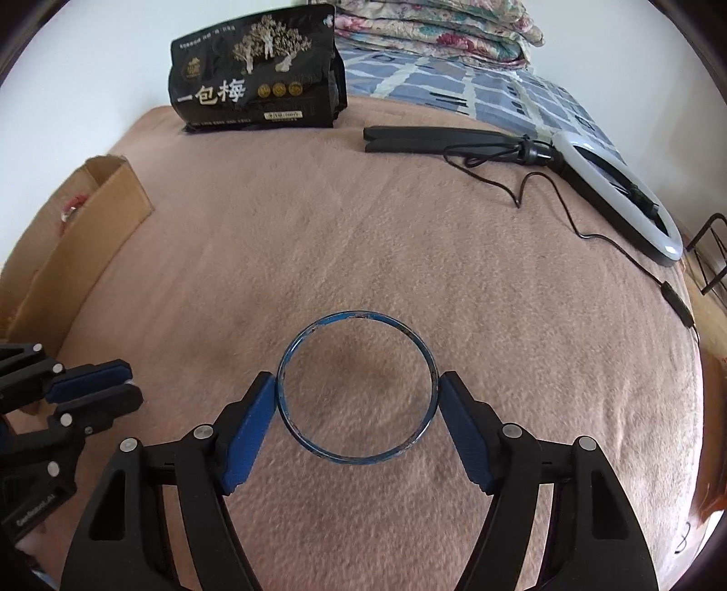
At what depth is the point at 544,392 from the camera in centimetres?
12.7

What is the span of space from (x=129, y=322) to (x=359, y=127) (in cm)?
28.9

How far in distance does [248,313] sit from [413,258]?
0.106 meters

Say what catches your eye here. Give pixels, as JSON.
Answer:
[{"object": "blue bangle", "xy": [356, 387]}]

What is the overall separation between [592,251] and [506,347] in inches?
5.91

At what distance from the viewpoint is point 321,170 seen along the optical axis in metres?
0.224

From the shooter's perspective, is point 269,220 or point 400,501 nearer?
point 400,501

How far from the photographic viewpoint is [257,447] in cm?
8.6

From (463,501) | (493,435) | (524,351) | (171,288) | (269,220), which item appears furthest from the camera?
(269,220)

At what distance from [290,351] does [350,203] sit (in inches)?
4.73

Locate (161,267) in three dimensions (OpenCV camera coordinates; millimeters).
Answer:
(-150, -26, 174)

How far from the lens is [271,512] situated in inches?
3.98

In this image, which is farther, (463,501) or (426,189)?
(426,189)

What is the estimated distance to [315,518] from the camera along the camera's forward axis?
101mm

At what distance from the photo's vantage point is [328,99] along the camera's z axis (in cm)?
23.9

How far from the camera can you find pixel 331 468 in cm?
11.4

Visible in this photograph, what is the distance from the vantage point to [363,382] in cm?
13.5

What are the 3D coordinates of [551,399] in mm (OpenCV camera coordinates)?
(110, 55, 125)
